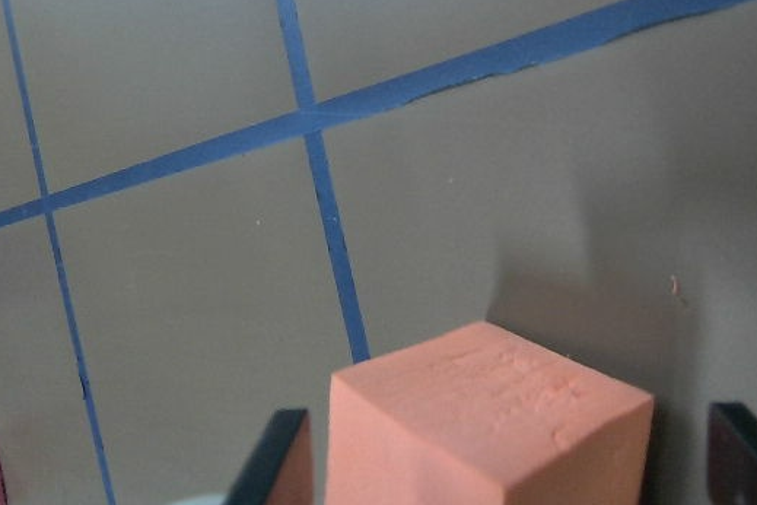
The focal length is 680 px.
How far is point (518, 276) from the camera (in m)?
0.214
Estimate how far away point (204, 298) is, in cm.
31.9
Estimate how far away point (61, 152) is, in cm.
38.6
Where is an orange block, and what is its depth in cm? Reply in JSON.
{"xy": [473, 426], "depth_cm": 16.4}
